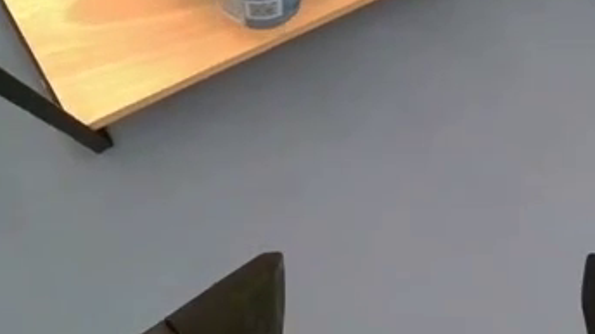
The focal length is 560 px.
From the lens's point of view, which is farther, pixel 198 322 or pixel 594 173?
pixel 594 173

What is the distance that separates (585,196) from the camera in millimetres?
390

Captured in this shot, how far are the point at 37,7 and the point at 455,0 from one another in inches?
10.96

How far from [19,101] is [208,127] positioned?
0.421ft

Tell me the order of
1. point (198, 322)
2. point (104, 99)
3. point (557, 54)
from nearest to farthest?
1. point (198, 322)
2. point (104, 99)
3. point (557, 54)

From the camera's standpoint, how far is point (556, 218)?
38.4 cm

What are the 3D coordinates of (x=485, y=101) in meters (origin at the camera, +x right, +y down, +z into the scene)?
(0.140, -0.049, 0.401)

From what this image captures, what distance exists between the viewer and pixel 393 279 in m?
0.367

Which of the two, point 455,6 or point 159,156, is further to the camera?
point 455,6

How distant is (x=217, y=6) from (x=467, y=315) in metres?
0.255

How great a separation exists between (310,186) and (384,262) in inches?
2.80

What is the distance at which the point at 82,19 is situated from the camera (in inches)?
13.46

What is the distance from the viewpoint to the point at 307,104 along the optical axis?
0.389 metres

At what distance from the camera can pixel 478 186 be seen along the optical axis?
1.266 feet

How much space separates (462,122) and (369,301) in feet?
0.478

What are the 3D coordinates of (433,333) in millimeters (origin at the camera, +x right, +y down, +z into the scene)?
(91, 111, 360)

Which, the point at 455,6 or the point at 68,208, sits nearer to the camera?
the point at 68,208

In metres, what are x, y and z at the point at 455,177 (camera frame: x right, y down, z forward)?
(0.113, 0.007, 0.386)

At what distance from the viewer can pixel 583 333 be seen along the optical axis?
14.43 inches

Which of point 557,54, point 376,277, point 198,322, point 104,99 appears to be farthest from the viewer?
point 557,54

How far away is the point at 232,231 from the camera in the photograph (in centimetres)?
36.6

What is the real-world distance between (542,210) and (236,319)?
0.360 metres

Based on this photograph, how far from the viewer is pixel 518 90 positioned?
1.328 feet
